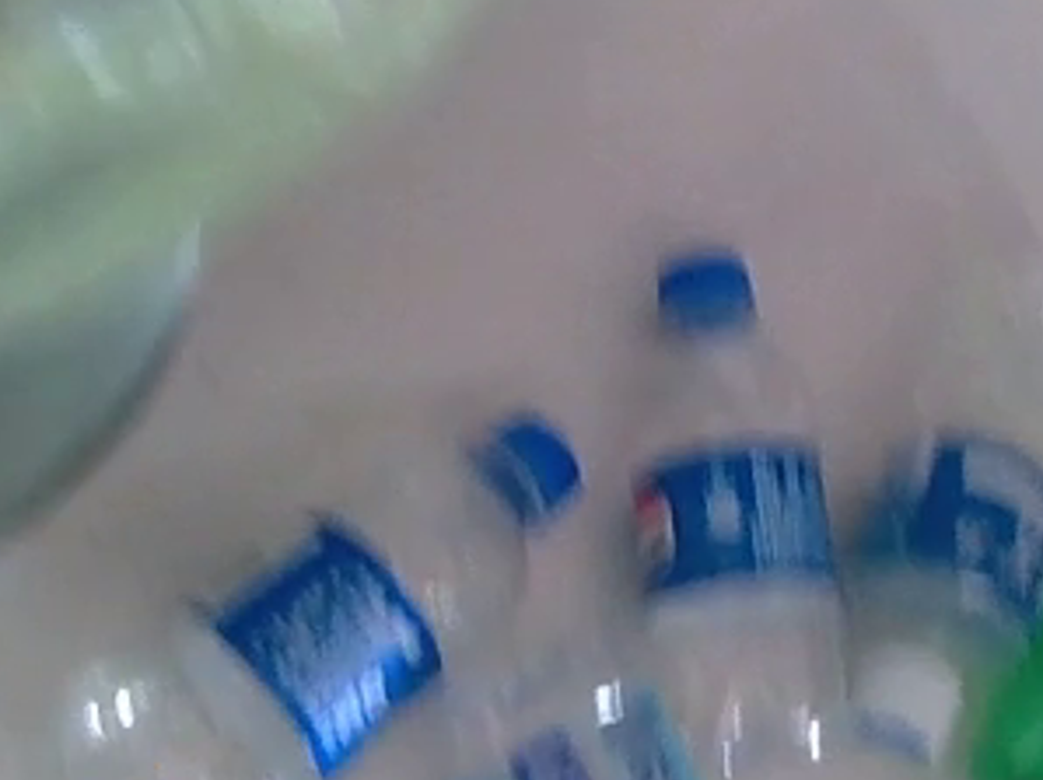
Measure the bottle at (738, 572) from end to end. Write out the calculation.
True size: about 15.2 cm
Opposite edges: (693, 254), (764, 752)
Size in the image = sqrt((764 - 693)^2 + (752 - 254)^2) = 503 px
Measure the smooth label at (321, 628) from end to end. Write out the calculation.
True size: about 4.6 cm
Opposite edges: (274, 564), (387, 715)
Size in the image = sqrt((387 - 274)^2 + (715 - 564)^2) = 189 px
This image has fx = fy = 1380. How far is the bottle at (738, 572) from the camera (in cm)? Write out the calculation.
Distance = focal length * true size / size in the image = 1380 * 15.2 / 503 = 41.7 cm
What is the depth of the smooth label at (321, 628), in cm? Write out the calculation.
Distance = focal length * true size / size in the image = 1380 * 4.6 / 189 = 33.6 cm
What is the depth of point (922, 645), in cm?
40.8
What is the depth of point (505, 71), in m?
0.472
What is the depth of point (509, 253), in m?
0.449
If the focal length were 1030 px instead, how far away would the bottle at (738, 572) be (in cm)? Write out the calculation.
Distance = focal length * true size / size in the image = 1030 * 15.2 / 503 = 31.1 cm
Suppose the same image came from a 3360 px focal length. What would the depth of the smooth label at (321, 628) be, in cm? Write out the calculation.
Distance = focal length * true size / size in the image = 3360 * 4.6 / 189 = 81.8 cm
